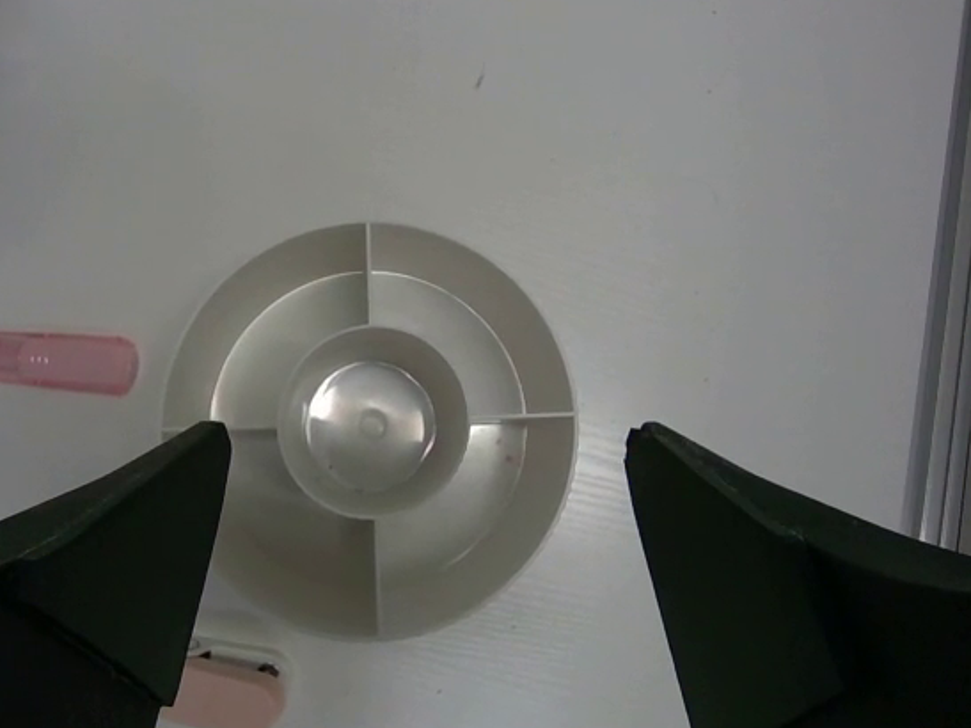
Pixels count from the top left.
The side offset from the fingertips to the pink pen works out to 178 millimetres to the left.
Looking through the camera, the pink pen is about 320 millimetres away.
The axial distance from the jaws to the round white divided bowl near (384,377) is 60 millimetres.
